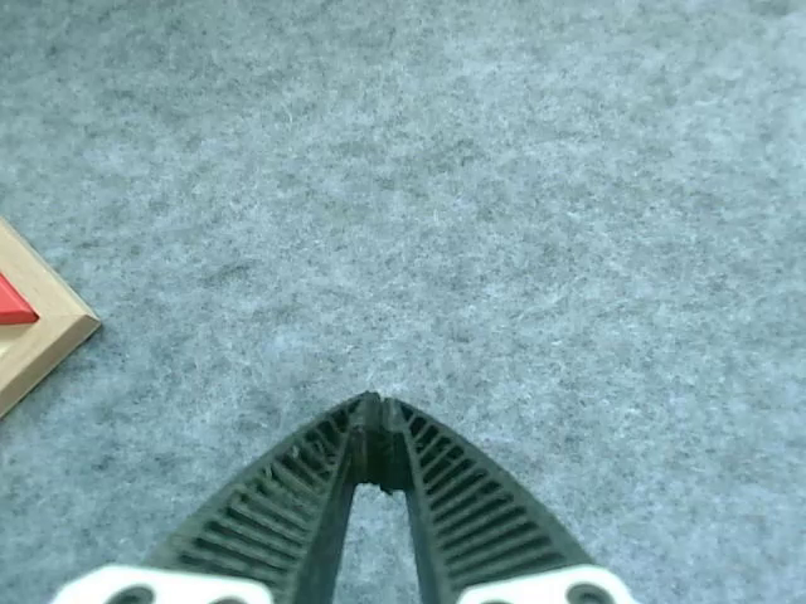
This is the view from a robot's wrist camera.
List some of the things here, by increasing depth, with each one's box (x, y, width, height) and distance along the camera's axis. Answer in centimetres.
- wooden tray: [0, 218, 99, 200], 16.1 cm
- red triangle block: [0, 274, 39, 51], 16.4 cm

